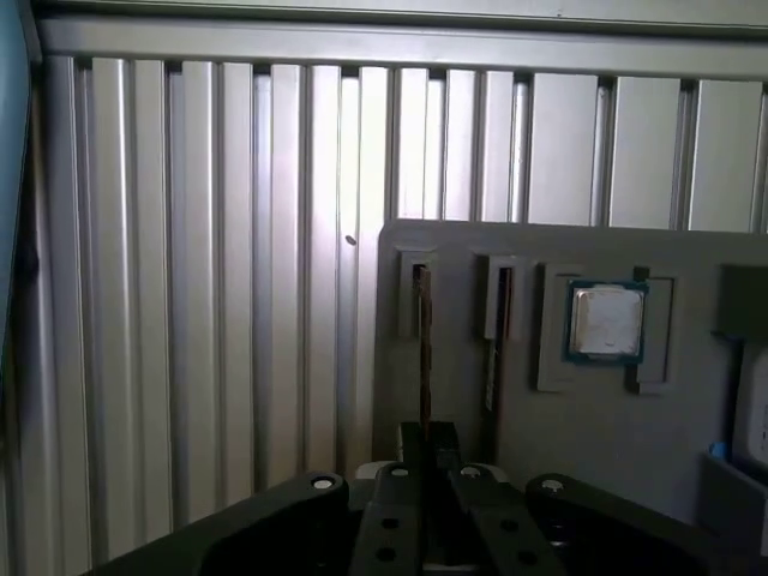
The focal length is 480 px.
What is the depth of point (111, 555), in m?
0.229
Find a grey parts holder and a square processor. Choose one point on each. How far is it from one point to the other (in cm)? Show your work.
Grey parts holder: pixel (630, 429), depth: about 22.5 cm
Square processor: pixel (604, 333), depth: about 20.9 cm
Difference across the image: about 5.2 cm
Depth difference = 22.5 - 20.9 = 1.6 cm
Total distance = sqrt(difference across the image^2 + depth difference^2) = sqrt(5.2^2 + 1.6^2) = 5.4 cm
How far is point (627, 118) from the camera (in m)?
0.217
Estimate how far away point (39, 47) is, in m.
0.195
